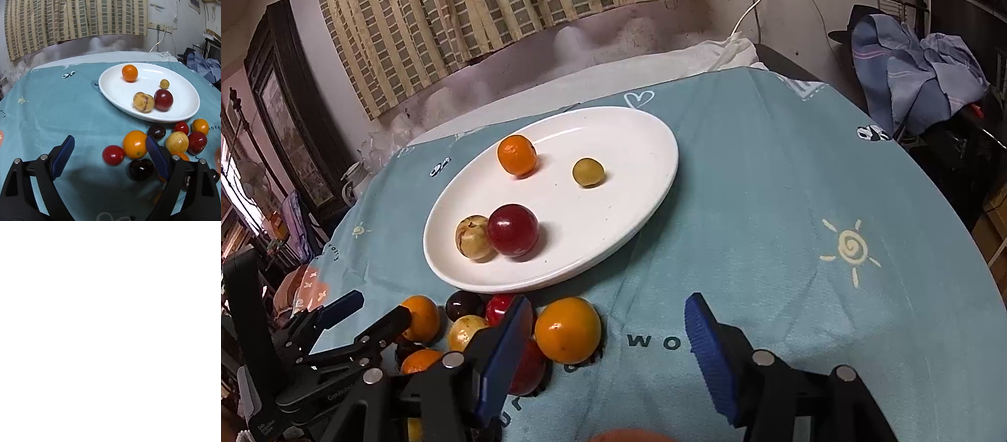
Which is farther away in this picture, the spot at pixel <185, 60> or the red fruit near <163, 100>?
1) the spot at pixel <185, 60>
2) the red fruit near <163, 100>
1
From where this photo was taken, how far away is the yellow spotted fruit near <143, 101>?
1) 174 mm
2) 440 mm
3) 277 mm
4) 701 mm
1
Estimate depth: the checked curtain near <75, 22>.
1) 573 mm
2) 1090 mm
3) 301 mm
4) 2076 mm
1
Seen from the camera, which is farther off, the spot at pixel <120, 40> or the white oval plate near <186, 95>?
1) the white oval plate near <186, 95>
2) the spot at pixel <120, 40>
2
